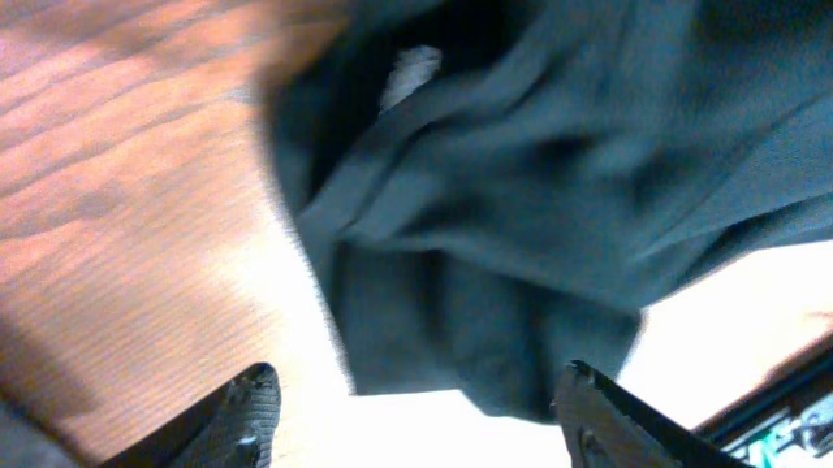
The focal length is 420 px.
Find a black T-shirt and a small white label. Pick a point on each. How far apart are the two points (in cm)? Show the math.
Black T-shirt: pixel (521, 221), depth ≈ 21.9 cm
Small white label: pixel (414, 70), depth ≈ 18.4 cm
Difference in the image plane ≈ 8.5 cm
Depth difference = 21.9 − 18.4 = 3.5 cm
Distance = √(difference in the image plane² + depth difference²) = √(8.5² + 3.5²) = 9.2 cm
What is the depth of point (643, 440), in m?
0.061
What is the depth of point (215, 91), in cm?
16.9
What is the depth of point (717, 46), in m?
0.198
